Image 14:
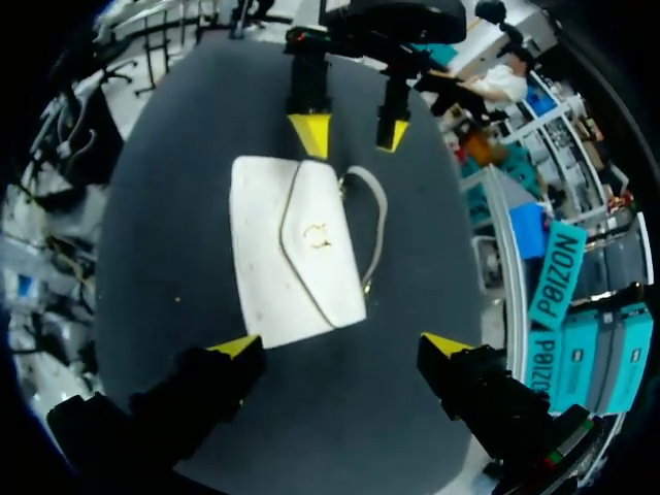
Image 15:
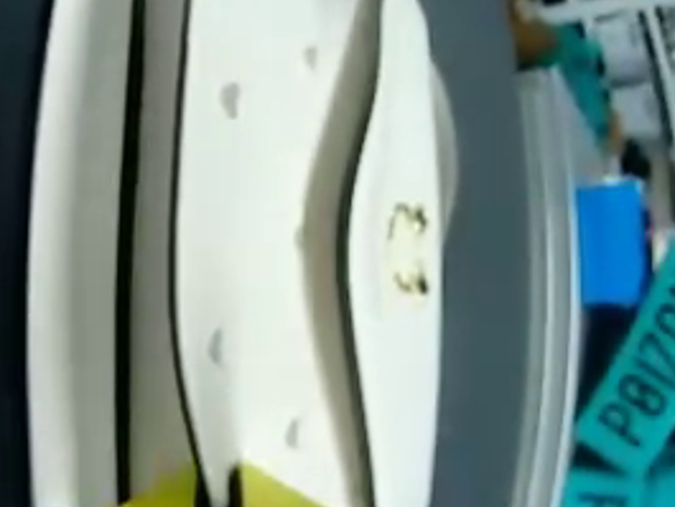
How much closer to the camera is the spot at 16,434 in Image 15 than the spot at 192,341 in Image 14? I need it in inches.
3.3 inches
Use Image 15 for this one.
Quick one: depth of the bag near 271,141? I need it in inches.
4.6 inches
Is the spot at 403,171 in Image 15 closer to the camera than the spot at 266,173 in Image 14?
Yes
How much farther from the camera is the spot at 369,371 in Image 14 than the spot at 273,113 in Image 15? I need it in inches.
6.3 inches
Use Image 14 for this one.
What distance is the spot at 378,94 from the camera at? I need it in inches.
16.9 inches
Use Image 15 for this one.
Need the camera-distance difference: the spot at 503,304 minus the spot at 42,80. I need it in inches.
11.8 inches
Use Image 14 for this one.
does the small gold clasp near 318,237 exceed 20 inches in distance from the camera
No
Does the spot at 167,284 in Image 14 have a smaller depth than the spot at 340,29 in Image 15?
No
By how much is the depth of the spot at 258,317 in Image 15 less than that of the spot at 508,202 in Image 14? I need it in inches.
21.3 inches
